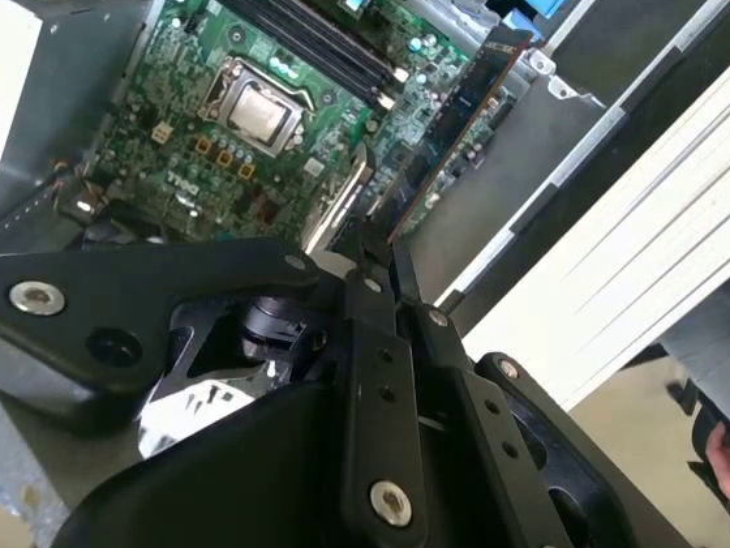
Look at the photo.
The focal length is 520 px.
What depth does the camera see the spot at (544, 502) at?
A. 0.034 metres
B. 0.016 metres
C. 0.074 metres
C.
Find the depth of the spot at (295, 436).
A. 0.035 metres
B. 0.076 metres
B.
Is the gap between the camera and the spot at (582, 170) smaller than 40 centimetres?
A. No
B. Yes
B.
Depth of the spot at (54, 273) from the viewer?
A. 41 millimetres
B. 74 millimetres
B.
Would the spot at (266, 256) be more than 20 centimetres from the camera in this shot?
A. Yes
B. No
B.
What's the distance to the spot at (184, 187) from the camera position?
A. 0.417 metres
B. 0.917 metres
A.
